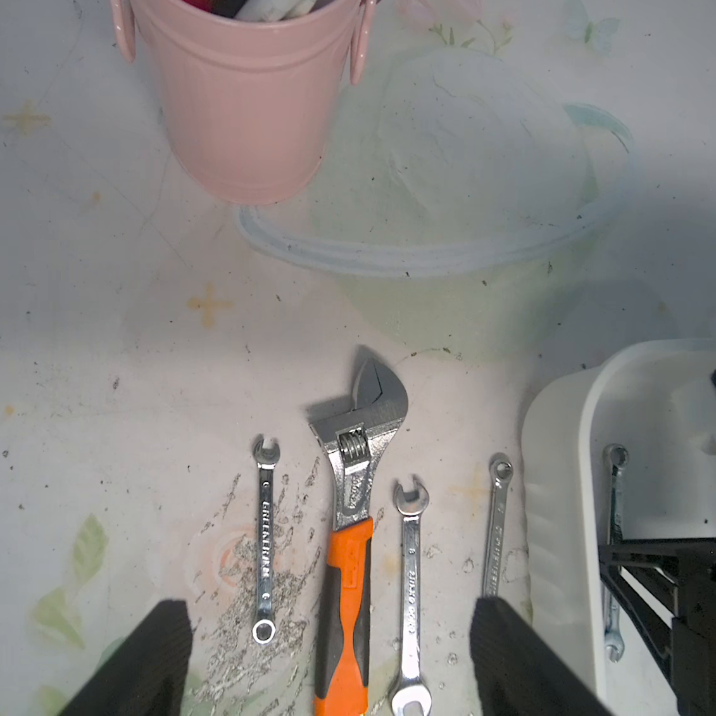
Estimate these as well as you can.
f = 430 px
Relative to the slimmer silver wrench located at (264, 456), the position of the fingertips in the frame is lower.
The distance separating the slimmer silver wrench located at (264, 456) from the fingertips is 5.7 in.
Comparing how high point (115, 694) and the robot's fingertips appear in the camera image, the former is lower.
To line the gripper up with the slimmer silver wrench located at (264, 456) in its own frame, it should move 1.4 in to the left and 2.4 in down.
